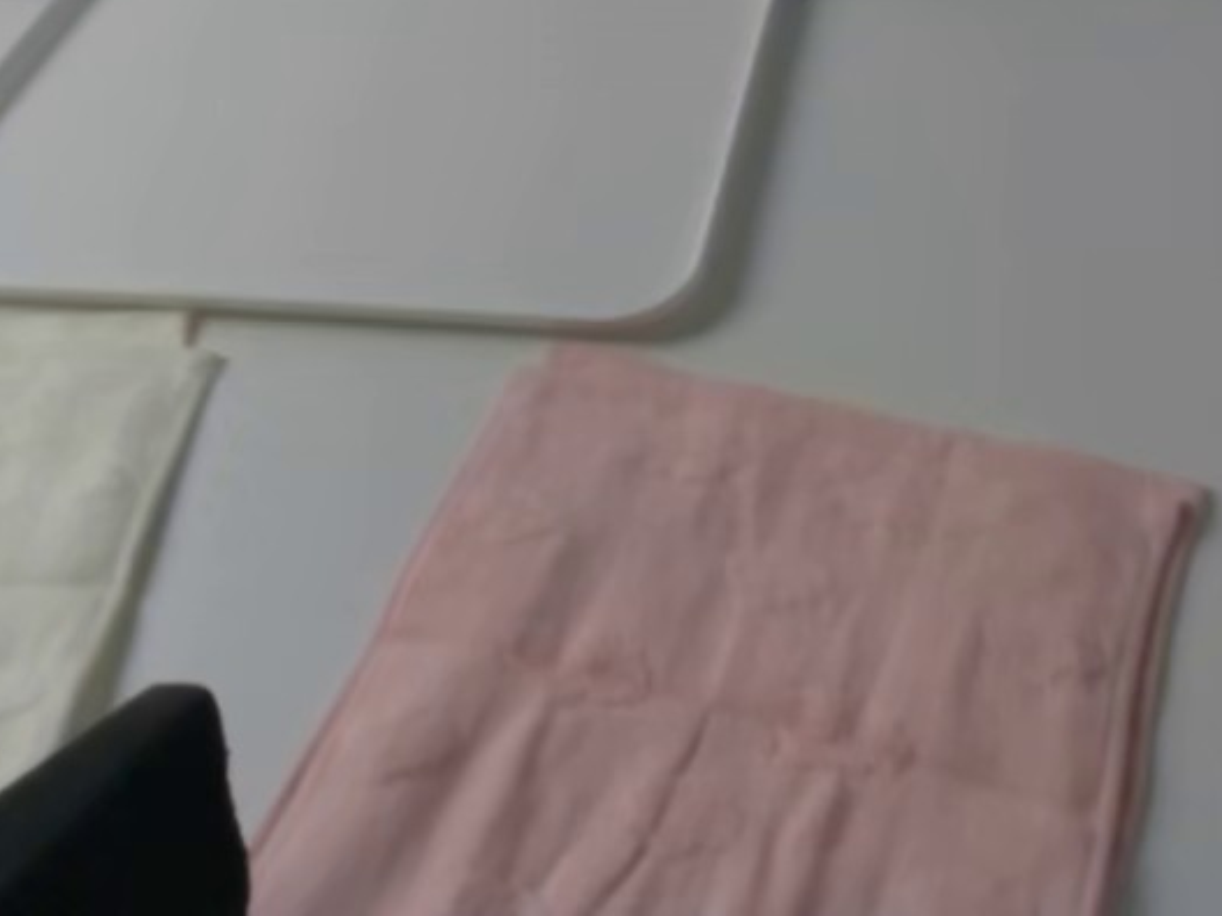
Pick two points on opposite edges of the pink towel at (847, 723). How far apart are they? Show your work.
True span ~ 23.0 cm
Opposite edges: (380, 622), (1137, 786)
Apparent span = sqrt((1137 - 380)**2 + (786 - 622)**2) = 775 px
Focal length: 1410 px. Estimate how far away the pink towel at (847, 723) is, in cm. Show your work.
Distance from the camera = focal length * true span / apparent span = 1410 * 23.0 / 775 = 41.8 cm
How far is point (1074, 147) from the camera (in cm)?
53.8
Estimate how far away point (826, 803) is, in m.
0.39
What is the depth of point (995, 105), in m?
0.56
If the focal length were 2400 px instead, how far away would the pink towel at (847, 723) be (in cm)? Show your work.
Distance from the camera = focal length * true span / apparent span = 2400 * 23.0 / 775 = 71.2 cm
